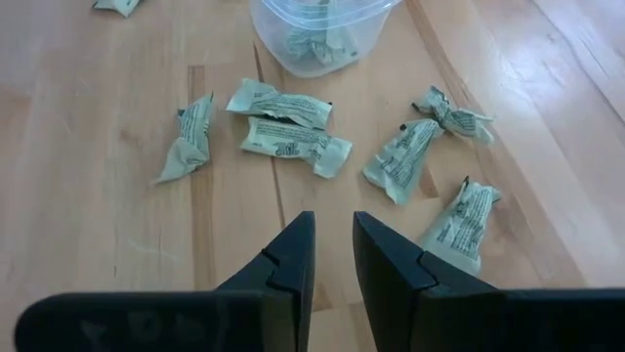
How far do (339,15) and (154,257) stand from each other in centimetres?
14.5

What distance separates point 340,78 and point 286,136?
0.197ft

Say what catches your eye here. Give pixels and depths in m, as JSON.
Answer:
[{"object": "round cup", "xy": [318, 29], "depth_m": 0.152}]

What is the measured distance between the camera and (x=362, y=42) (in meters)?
0.196

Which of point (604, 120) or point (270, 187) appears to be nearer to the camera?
point (270, 187)

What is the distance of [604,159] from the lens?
0.627 ft

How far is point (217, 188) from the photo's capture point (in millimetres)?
167

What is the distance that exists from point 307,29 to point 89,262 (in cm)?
15.0

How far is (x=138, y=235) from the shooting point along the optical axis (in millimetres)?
153

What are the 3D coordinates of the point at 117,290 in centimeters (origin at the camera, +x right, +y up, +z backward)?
(-8.6, -5.2, -14.2)

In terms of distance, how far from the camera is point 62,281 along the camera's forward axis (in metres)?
0.142

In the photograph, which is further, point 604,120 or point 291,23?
point 604,120

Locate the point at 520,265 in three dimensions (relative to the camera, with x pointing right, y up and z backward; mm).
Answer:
(107, -46, -159)

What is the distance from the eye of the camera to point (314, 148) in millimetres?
172

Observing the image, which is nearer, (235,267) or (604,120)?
(235,267)

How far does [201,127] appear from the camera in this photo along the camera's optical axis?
0.168 meters

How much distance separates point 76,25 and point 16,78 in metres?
0.051

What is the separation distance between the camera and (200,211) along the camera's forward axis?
0.160m
